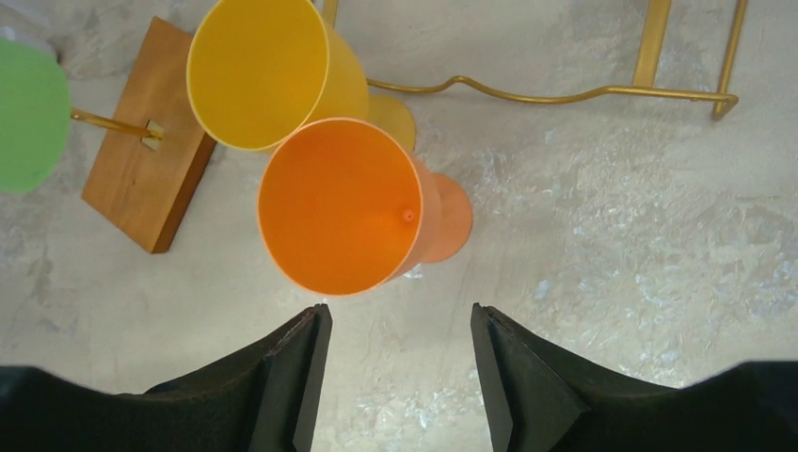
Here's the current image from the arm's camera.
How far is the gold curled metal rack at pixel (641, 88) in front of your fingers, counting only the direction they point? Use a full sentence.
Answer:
Measured along the approach axis, the fingertips are short of the gold curled metal rack at pixel (641, 88) by 14.8 cm.
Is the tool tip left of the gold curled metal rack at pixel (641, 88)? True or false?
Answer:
True.
